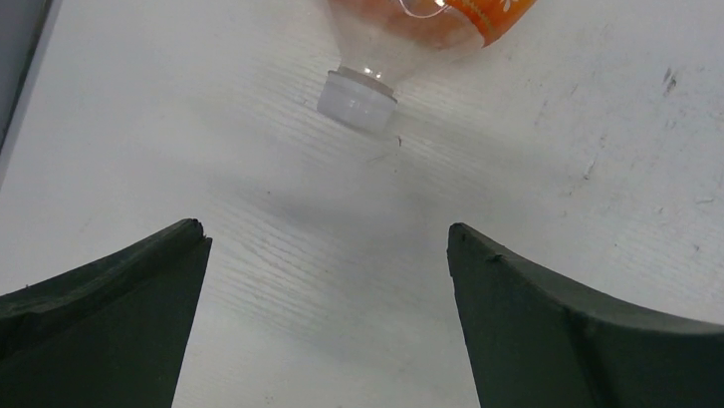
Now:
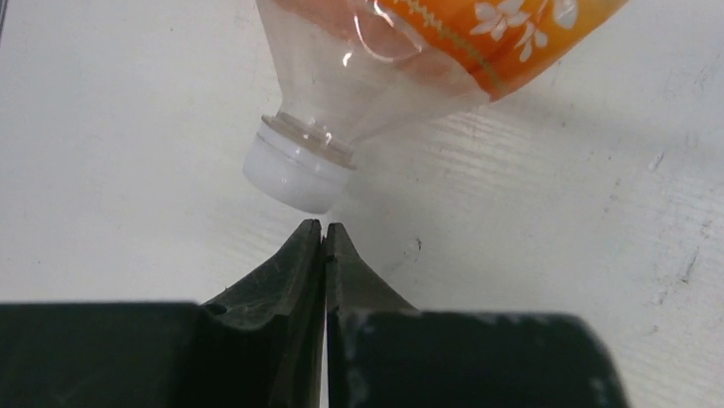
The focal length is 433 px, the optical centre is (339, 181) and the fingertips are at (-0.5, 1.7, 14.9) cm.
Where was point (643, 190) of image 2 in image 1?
[562, 110]
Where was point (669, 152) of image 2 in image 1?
[581, 83]
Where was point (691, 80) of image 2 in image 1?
[598, 32]
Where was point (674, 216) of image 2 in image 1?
[582, 131]
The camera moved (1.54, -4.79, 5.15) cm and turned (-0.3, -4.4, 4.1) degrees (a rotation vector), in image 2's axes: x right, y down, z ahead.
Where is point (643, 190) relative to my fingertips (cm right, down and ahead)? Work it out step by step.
Match in image 1: (562, 110)
Lens distortion: small
Corrected for the turn = (562, 110) rotated by (0.3, 4.4, -4.1) degrees = (600, 87)
Shift in y = 87 - 190 = -103 px
Pixels from centre = 87 - 181 = -94 px
Depth = (focal length × move down - pixels from centre × move ahead) / shift = (433 × (-4.79) - (-94) × 5.15) / (-103) = (-2074.07 - (-484.1)) / (-103) = -1589.97 / (-103) = 15.4 cm
Right of the camera ≈ 11.0 cm
Down from the camera ≈ 0.3 cm
From the fingertips = (right, down, depth) - fingertips = (11.0, 0.3, 15.4) - (-0.5, 1.7, 14.9) = (11.5, -1.4, 0.5) cm
If I closed now, would that point be between the fingertips? no
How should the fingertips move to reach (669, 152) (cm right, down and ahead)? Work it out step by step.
Match in image 1: (581, 83)
Lens distortion: small
Corrected for the turn = (581, 83) rotated by (0.3, 4.4, -4.1) degrees = (619, 57)
Shift in y = 57 - 152 = -95 px
Pixels from centre = 57 - 181 = -124 px
Depth = (focal length × move down - pixels from centre × move ahead) / shift = (433 × (-4.79) - (-124) × 5.15) / (-95) = (-2074.07 - (-638.6)) / (-95) = -1435.47 / (-95) = 15.1 cm
Right of the camera ≈ 11.7 cm
Down from the camera ≈ -1.0 cm
From the fingertips = (right, down, depth) - fingertips = (11.7, -1.0, 15.1) - (-0.5, 1.7, 14.9) = (12.2, -2.7, 0.2) cm
If I closed now, would that point be between the fingertips? no
